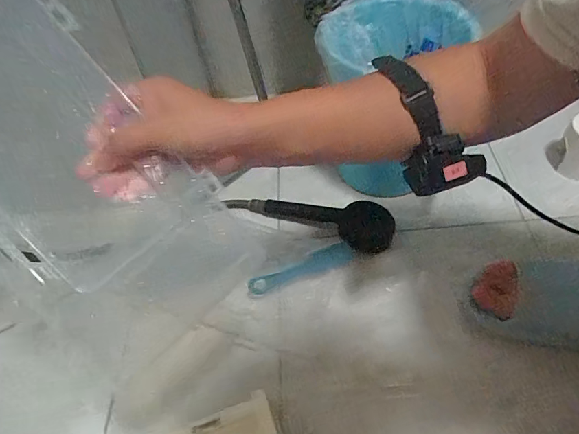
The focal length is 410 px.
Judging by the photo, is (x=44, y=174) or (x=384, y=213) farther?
(x=384, y=213)

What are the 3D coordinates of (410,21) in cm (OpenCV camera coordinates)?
(20.3, -32.8, 67.9)

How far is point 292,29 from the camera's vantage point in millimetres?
717

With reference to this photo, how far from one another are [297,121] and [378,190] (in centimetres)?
41.0

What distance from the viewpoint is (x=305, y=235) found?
68.2 centimetres

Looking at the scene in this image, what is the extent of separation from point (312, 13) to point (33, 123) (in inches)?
17.41

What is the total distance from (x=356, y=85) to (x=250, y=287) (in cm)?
35.4

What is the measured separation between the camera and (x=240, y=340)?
0.573m

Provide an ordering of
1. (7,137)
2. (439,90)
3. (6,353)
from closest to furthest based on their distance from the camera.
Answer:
(439,90)
(7,137)
(6,353)

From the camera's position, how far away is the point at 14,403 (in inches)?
22.10

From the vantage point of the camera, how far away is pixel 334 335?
1.874 feet

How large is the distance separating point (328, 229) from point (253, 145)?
338mm

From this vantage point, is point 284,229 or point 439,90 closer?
point 439,90

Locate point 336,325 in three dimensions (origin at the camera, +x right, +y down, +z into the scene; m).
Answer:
(0.067, 0.153, 0.578)

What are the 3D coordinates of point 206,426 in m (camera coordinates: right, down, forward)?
(-0.094, 0.239, 0.475)

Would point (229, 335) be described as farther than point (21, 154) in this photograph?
Yes

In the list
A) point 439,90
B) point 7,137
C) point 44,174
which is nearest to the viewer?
point 439,90

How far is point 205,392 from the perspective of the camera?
537mm

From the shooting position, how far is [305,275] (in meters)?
0.629

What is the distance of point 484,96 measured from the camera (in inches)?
13.67

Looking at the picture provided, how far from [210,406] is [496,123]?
0.466m

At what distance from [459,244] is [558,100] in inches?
13.05

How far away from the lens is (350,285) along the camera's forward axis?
0.614 m
